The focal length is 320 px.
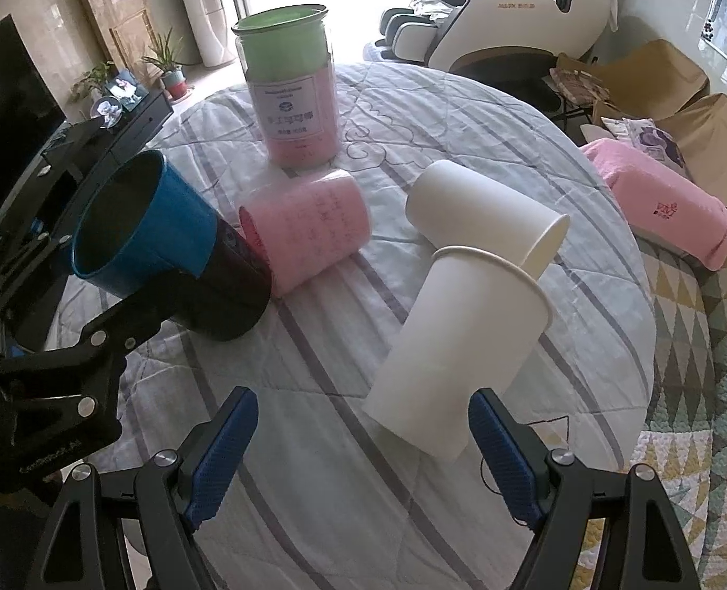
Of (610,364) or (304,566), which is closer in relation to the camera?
(304,566)

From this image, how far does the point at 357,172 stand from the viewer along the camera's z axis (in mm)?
251

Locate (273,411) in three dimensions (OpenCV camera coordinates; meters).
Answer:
(-0.051, 0.066, 0.170)

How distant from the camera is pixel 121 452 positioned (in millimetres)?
153

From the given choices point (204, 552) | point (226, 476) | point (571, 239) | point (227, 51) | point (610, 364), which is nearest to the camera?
point (226, 476)

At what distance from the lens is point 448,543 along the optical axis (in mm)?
134

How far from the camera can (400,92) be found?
1.008ft

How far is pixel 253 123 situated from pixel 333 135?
0.365 ft

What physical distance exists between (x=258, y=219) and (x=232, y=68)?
251.3 cm

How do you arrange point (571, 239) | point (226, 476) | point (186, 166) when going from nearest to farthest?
point (226, 476) < point (571, 239) < point (186, 166)

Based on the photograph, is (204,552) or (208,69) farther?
(208,69)

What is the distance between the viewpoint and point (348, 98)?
304 millimetres

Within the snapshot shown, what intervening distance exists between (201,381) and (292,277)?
8.9 centimetres

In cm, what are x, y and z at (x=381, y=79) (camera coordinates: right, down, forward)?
(2.1, -25.6, 32.4)

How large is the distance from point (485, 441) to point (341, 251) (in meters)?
0.128

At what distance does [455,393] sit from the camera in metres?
0.123

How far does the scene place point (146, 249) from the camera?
0.334 feet

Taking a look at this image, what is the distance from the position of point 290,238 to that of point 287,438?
4.23 inches

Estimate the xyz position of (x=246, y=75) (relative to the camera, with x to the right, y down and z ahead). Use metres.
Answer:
(-0.084, -0.160, 0.184)

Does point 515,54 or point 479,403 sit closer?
point 479,403

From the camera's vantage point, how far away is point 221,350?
0.187 m

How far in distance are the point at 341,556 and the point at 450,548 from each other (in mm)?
60

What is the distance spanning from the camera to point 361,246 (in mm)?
205
